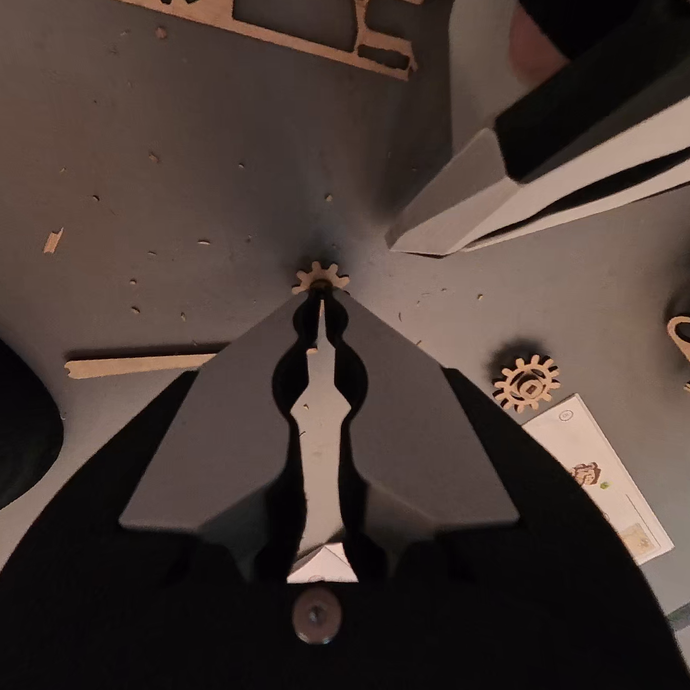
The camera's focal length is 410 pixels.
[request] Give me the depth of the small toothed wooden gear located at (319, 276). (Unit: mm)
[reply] 159 millimetres
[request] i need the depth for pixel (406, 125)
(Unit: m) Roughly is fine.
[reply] 0.14 metres
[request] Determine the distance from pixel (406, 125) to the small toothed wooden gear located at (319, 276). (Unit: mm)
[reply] 61 millimetres
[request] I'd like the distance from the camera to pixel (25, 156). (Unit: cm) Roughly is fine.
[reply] 13 centimetres
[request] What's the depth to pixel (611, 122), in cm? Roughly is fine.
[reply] 6 centimetres
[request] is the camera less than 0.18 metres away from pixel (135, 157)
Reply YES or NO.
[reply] YES
